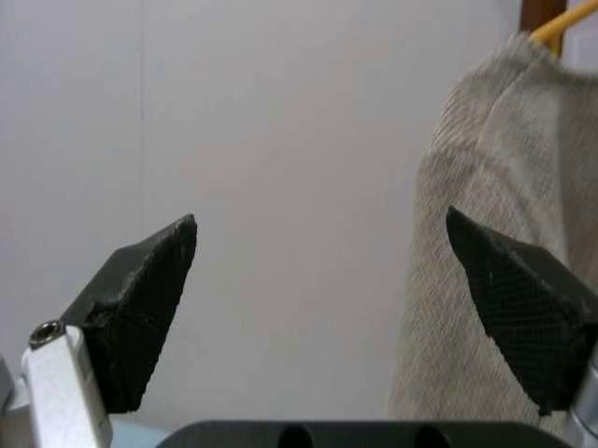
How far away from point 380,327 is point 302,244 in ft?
0.64

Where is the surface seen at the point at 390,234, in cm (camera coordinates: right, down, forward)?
(17.8, 1.2, 57.4)

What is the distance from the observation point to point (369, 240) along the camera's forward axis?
58.2cm

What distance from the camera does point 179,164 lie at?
2.074ft

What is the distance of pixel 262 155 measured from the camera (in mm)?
604

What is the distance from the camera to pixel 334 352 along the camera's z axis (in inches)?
24.28

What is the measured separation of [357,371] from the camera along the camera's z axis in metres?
0.61

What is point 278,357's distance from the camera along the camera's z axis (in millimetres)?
638

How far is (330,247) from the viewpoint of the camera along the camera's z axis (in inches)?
23.50

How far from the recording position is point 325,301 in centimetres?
61.0

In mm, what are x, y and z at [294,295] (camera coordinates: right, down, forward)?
(-3, 106, 620)

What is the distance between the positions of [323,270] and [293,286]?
0.218ft

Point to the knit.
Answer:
[486,168]

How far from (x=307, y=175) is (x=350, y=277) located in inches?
6.78

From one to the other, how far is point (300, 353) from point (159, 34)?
1.863ft
